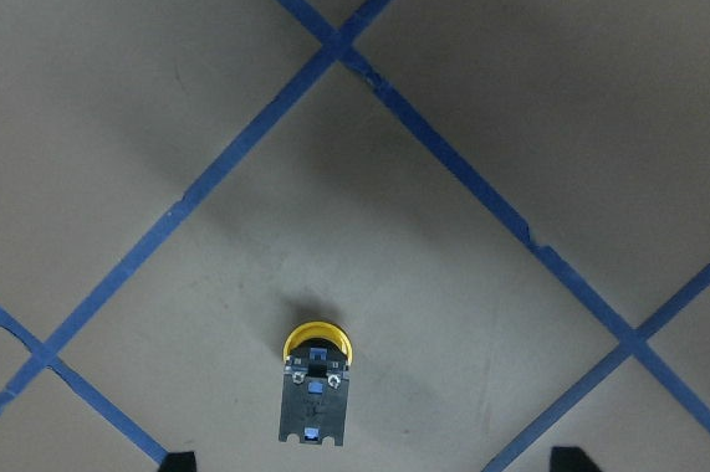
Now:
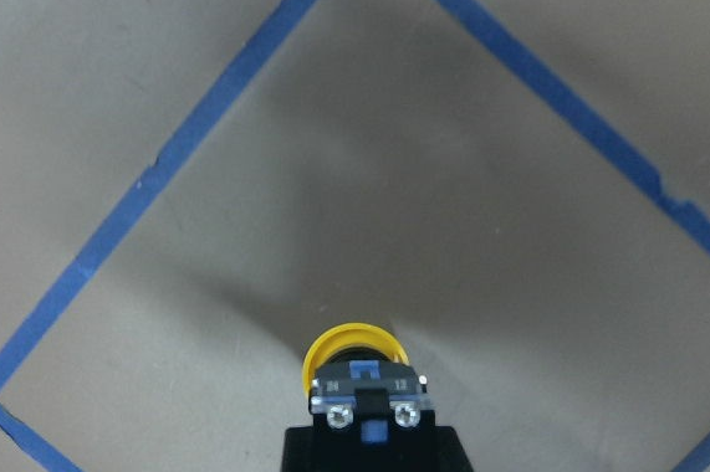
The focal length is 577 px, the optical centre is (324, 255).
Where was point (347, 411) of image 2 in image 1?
[303, 375]
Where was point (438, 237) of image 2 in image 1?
[375, 262]
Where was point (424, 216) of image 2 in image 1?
[366, 247]
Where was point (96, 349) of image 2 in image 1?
[132, 325]
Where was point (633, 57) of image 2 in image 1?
[514, 149]
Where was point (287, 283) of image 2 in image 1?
[270, 287]
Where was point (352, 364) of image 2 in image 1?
[311, 350]
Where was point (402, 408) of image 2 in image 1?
[332, 377]
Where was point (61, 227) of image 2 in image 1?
[112, 239]
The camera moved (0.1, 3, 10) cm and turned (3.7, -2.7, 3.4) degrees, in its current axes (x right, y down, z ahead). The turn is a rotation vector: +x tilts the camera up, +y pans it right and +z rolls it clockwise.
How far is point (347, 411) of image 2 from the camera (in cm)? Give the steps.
In image 1: (303, 375)
Lens distortion: small
Corrected for the turn = (303, 375) rotated by (-3.7, 2.7, -3.4) degrees = (338, 415)
Parallax in x = 338 - 347 = -9 px, too small to triangulate
Depth by eye ≈ 14.1 cm
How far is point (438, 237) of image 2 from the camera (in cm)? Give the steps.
In image 1: (375, 262)
Lens distortion: small
Corrected for the turn = (375, 262) rotated by (-3.7, 2.7, -3.4) degrees = (404, 296)
Parallax in y = 296 - 237 = 59 px
Pixels from centre = 296 - 255 = 41 px
Depth = (focal length · move down - pixels from centre · move ahead) / parallax = (577 · 3 - 41 · 10) / 59 = (1731 - 410) / 59 = 1321 / 59 = 22.4 cm
